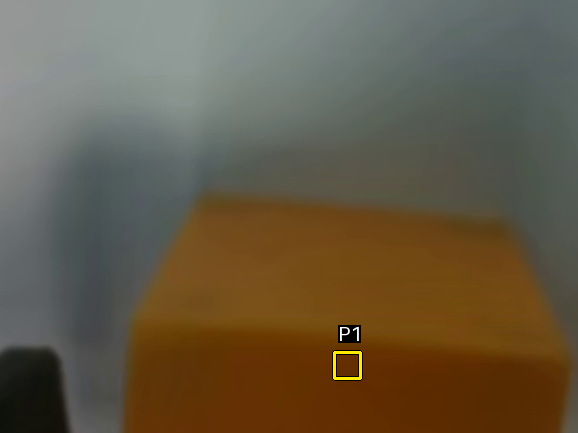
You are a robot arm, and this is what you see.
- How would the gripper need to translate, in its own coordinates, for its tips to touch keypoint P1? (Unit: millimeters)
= left 3, up 19, back 23
